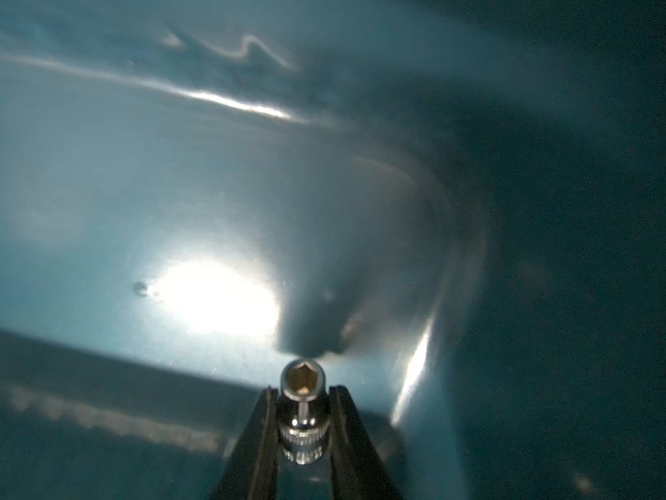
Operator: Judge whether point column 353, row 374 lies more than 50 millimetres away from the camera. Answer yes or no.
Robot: Yes.
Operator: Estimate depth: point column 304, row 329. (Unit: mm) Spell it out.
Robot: One hundred four millimetres.
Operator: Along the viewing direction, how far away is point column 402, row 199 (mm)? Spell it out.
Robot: Eighty-seven millimetres.
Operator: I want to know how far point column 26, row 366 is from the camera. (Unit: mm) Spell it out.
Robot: One hundred nine millimetres.
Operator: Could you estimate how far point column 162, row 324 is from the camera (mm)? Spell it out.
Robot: One hundred two millimetres.
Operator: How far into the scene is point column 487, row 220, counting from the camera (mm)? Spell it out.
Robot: Eighty-seven millimetres.
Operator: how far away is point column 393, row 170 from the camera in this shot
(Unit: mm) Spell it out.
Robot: Eighty-four millimetres.
